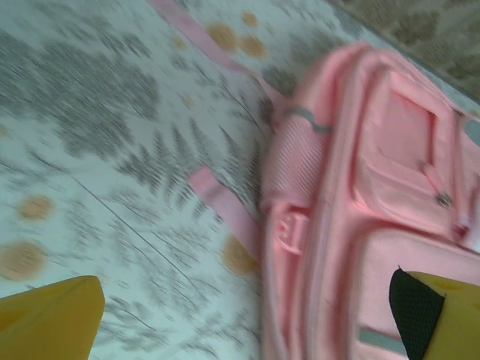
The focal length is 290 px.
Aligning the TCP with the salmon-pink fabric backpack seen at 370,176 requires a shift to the right.
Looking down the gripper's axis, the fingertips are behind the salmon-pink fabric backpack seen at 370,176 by 162 mm.
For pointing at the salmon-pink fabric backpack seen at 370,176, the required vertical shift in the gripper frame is down.
